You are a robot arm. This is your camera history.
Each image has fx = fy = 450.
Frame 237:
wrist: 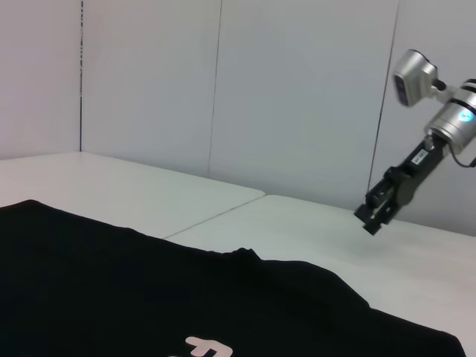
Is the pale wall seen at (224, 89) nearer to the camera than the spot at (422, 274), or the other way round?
Of the pale wall seen at (224, 89) and the spot at (422, 274), the one nearer the lens is the spot at (422, 274).

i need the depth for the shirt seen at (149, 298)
The camera sees the shirt seen at (149, 298) at a depth of 46.0 centimetres.

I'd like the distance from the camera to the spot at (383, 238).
From where the picture was taken, the spot at (383, 238) is about 72.1 centimetres away.

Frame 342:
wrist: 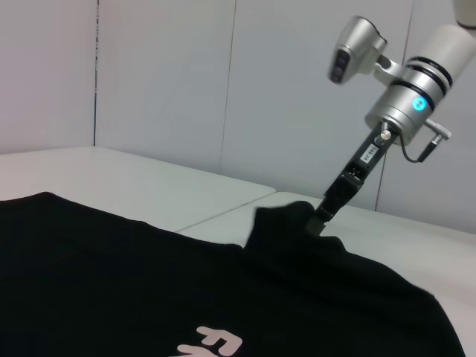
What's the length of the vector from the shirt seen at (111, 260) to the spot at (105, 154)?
Taking depth into account, the shirt seen at (111, 260) and the spot at (105, 154) are 58.9 centimetres apart.

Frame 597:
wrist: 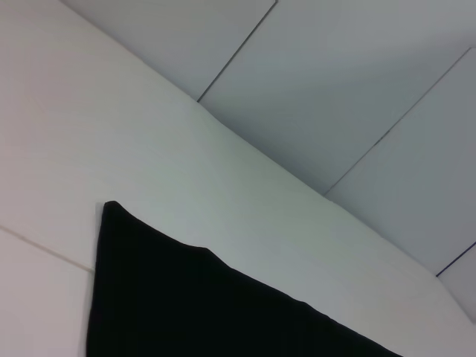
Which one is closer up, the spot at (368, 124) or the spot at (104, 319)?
Of the spot at (368, 124) and the spot at (104, 319), the camera is closer to the spot at (104, 319).

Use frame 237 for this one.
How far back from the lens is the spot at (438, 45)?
The camera depth at the spot at (438, 45) is 77.1 centimetres.

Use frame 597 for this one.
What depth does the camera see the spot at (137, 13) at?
The spot at (137, 13) lies at roughly 81.6 centimetres from the camera.

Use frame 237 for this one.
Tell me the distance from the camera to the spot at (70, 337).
Along the camera's viewing axis, the spot at (70, 337) is 39.0 centimetres out.

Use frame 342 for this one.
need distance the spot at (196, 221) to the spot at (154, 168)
Between the spot at (196, 221) and the spot at (154, 168), the distance is 32.4 centimetres.

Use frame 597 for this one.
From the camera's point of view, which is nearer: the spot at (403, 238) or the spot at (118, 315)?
Of the spot at (403, 238) and the spot at (118, 315), the shallower in depth is the spot at (118, 315).

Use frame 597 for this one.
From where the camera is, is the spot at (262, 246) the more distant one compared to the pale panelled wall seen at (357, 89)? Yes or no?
no

